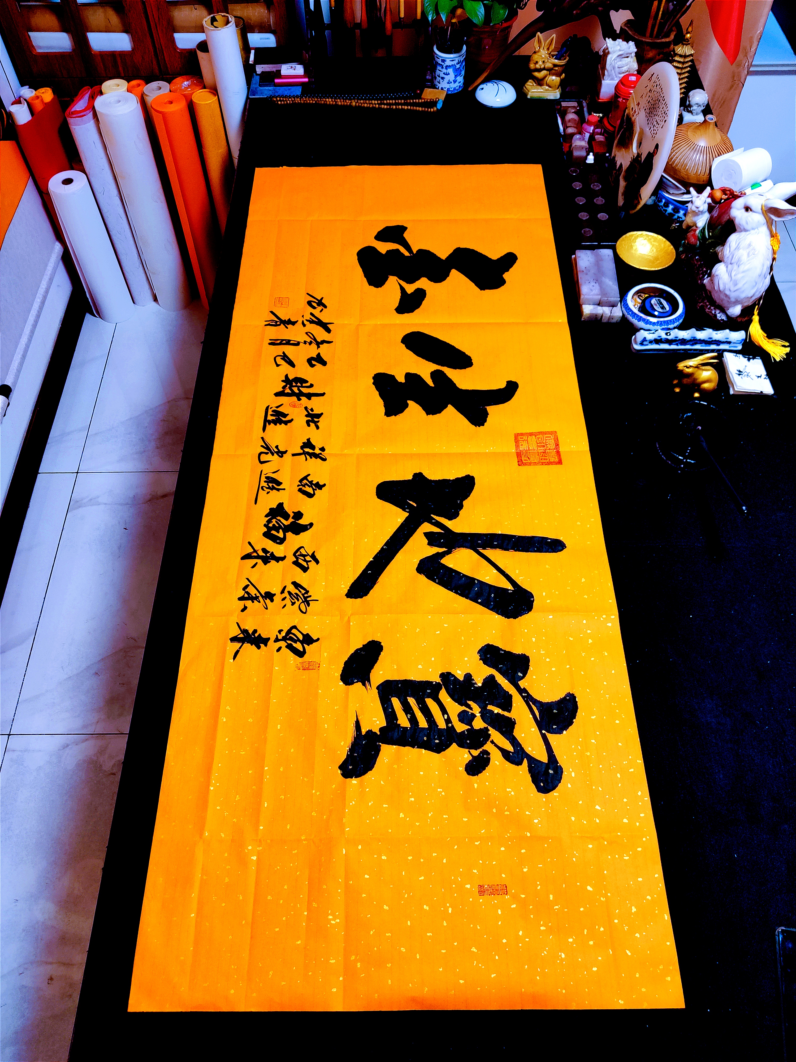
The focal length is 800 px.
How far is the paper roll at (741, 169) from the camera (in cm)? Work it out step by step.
Edge pixels: (711, 169), (771, 169)
Physical size ≈ 13.7 cm
Size in the image = 771 - 711 = 60 px
Depth = focal length · physical size / size in the image = 800 · 13.7 / 60 = 182.7 cm
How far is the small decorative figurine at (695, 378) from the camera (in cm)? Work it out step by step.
Edge pixels: (673, 383), (717, 383)
Physical size ≈ 8.6 cm
Size in the image = 717 - 673 = 44 px
Depth = focal length · physical size / size in the image = 800 · 8.6 / 44 = 156.4 cm
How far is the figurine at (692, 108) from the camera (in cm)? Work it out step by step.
Edge pixels: (698, 88), (690, 122)
Physical size ≈ 8.6 cm
Size in the image = √((698 - 690)² + (122 - 88)²) = 35 px
Depth = focal length · physical size / size in the image = 800 · 8.6 / 35 = 196.6 cm
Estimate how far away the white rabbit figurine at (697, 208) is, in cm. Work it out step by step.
Edge pixels: (707, 186), (698, 230)
Physical size ≈ 9.7 cm
Size in the image = √((707 - 698)² + (230 - 186)²) = 45 px
Depth = focal length · physical size / size in the image = 800 · 9.7 / 45 = 172.4 cm
